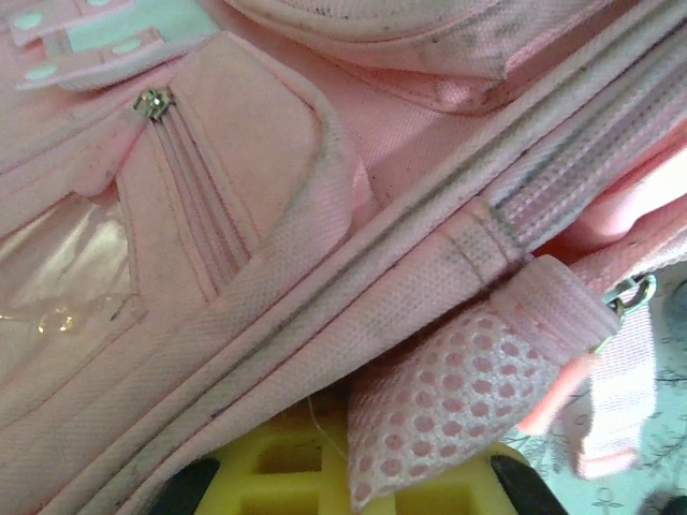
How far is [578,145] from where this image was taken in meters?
0.066

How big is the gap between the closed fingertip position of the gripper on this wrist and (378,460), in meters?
0.037

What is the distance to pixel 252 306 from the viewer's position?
6.8 centimetres

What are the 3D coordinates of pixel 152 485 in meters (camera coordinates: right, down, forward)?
(-0.028, 0.033, 0.059)

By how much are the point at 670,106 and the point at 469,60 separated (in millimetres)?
35

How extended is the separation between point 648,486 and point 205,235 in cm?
21.1

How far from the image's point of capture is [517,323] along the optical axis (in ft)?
0.204

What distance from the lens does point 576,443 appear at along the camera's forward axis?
18.3 centimetres

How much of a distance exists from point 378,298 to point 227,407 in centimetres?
2.8

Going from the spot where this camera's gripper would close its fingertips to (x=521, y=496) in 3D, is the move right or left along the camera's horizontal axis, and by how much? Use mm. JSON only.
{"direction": "right", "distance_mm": 21}

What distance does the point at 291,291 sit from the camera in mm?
66

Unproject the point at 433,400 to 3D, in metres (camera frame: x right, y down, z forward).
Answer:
(0.012, 0.020, 0.060)

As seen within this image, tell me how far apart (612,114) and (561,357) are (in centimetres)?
3.9

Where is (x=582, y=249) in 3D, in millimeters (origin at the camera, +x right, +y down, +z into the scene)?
(42, -2, 74)

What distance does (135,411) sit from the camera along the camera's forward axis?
6.5 centimetres

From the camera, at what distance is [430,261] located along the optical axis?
63 millimetres

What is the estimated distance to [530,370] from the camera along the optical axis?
61 mm

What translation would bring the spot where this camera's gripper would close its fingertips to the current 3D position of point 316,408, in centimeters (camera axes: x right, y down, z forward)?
(-0.8, -0.6, -1.4)

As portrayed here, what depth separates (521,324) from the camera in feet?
0.204

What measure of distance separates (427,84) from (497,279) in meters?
0.048

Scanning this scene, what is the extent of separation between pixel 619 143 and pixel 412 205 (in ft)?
0.113
